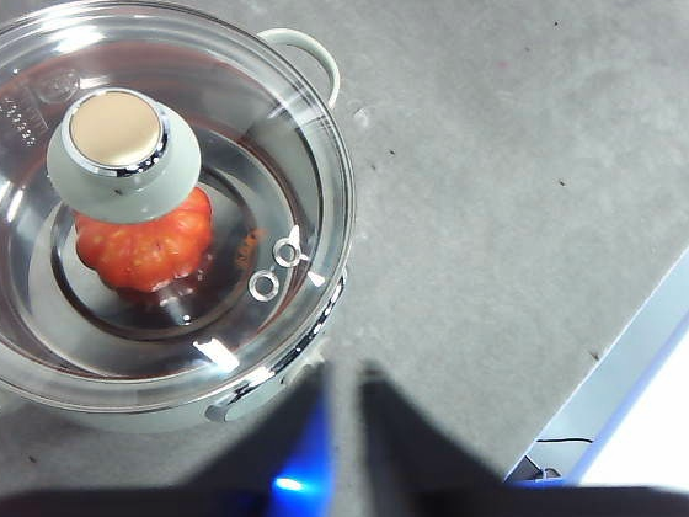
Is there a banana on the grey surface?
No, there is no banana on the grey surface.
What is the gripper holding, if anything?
Nothing
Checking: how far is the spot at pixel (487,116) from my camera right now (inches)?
21.3 in
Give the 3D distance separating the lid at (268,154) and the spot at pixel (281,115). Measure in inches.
1.3 in
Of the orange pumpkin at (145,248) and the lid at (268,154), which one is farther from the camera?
the lid
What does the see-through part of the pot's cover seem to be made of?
It seems to be made of clear glass.
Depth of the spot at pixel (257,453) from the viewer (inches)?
3.4 in
